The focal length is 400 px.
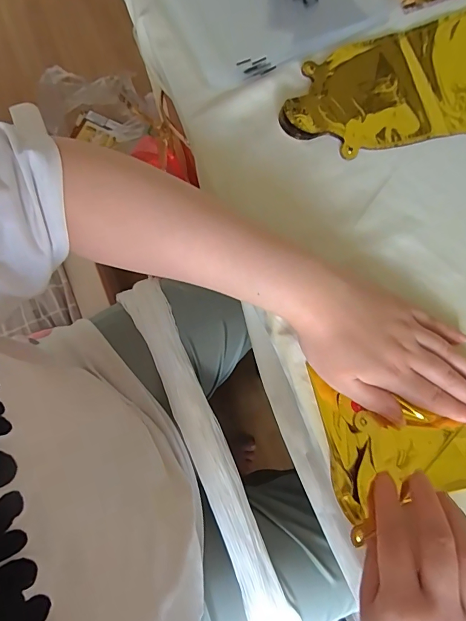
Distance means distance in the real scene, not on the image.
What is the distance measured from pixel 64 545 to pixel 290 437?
0.882 feet

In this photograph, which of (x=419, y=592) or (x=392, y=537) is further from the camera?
(x=392, y=537)

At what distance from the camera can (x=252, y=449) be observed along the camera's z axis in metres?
1.023

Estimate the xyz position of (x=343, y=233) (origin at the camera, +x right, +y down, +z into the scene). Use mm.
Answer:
(97, -66, 351)

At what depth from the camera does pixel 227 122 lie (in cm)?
37.9

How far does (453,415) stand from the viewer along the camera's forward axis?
0.305m

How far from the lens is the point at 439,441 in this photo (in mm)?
298

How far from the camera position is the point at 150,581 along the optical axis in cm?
27.4

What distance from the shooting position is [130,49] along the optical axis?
1.445 metres

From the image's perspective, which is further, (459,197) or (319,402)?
(459,197)

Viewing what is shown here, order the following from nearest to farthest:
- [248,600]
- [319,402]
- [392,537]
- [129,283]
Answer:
[392,537] → [319,402] → [248,600] → [129,283]

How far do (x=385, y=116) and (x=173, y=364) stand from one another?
0.355 meters

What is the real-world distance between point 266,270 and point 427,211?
0.573 ft

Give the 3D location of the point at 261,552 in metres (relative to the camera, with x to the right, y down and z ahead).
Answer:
(0.034, 0.286, 0.449)

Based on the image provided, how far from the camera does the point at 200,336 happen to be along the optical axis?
52.5 centimetres

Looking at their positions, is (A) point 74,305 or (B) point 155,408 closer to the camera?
(B) point 155,408

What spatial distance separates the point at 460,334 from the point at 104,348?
385mm

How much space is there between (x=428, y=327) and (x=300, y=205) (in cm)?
15.0

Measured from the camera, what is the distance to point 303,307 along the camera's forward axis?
0.959 feet

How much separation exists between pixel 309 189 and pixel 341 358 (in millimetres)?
161

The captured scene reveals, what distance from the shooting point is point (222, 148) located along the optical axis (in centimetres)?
37.0

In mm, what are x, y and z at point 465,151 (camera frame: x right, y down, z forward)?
(215, -145, 372)

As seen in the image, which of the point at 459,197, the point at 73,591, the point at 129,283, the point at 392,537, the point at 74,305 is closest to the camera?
the point at 73,591
